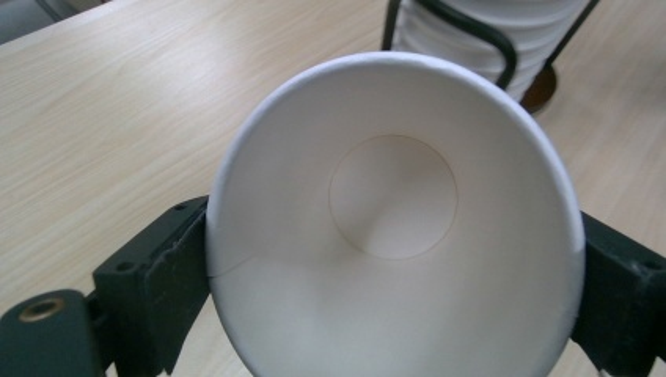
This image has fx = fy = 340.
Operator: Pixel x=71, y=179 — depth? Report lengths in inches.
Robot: 9.6 in.
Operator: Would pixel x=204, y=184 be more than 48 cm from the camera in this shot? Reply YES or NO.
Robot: NO.
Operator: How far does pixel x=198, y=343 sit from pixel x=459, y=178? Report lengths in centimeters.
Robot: 17.2 cm.
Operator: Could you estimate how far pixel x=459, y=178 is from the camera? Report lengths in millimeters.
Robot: 98 mm.
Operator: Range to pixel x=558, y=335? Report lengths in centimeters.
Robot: 6.5 cm.
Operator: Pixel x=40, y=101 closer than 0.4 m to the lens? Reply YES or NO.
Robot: YES.
